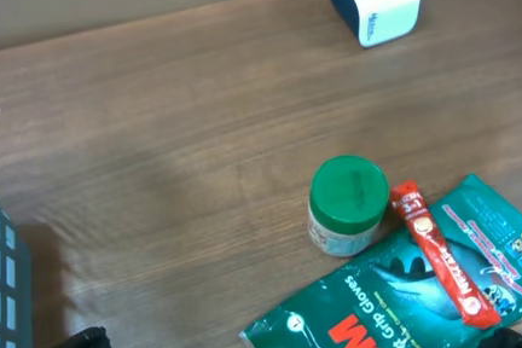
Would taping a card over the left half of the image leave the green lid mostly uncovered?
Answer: Yes
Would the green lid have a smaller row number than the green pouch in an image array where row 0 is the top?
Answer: Yes
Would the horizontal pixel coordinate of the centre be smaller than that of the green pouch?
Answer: Yes
